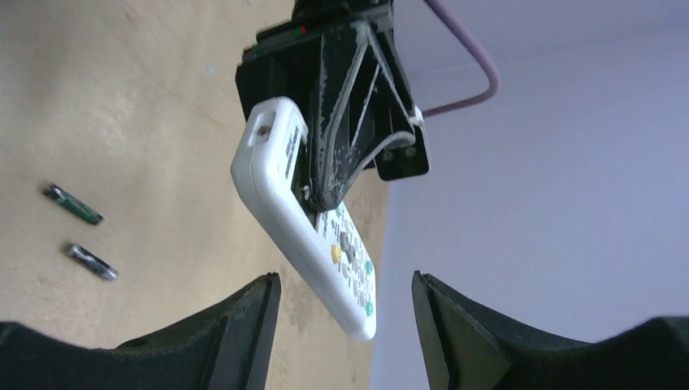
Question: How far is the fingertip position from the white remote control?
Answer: roughly 2.1 cm

